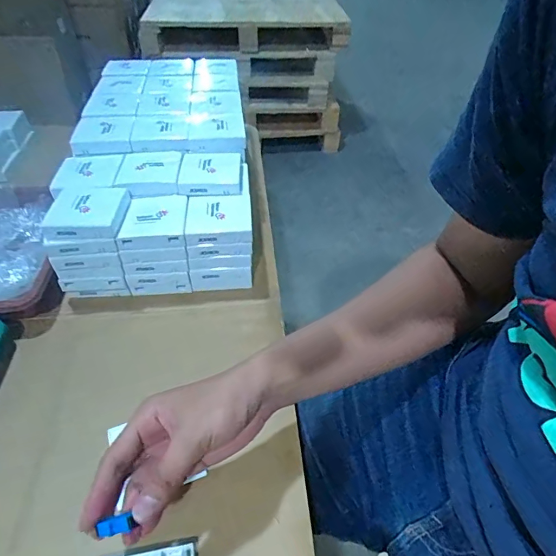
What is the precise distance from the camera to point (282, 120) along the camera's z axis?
2.179m

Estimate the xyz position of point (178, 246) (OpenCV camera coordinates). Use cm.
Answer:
(-12.9, -4.0, 53.9)

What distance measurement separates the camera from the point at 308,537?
39.0cm

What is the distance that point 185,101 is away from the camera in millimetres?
773

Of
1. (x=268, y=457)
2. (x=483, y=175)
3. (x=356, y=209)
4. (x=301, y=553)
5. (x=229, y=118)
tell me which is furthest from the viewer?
(x=356, y=209)

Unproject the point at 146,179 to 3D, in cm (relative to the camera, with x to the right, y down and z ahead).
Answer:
(-18.1, -13.5, 57.5)

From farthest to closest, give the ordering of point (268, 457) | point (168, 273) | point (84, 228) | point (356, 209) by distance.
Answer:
point (356, 209)
point (168, 273)
point (84, 228)
point (268, 457)

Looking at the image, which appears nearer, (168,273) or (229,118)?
(168,273)

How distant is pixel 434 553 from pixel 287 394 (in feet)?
0.559

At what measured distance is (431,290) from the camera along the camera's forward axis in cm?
40.5

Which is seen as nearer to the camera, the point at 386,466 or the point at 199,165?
the point at 386,466

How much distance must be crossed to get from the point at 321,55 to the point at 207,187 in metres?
2.061

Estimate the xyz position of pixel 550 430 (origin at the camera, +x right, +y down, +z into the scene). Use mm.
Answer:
(164, 92, 252)

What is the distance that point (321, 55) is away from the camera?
228.8 centimetres

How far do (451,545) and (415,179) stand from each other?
86.32 inches

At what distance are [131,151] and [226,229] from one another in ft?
0.679

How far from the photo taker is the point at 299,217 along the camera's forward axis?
2039mm

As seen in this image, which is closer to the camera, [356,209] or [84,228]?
[84,228]

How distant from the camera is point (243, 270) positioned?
583mm

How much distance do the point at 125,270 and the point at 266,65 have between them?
1.844 meters

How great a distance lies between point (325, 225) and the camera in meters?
2.097

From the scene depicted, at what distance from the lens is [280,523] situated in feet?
1.281

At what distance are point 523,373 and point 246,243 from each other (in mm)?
356
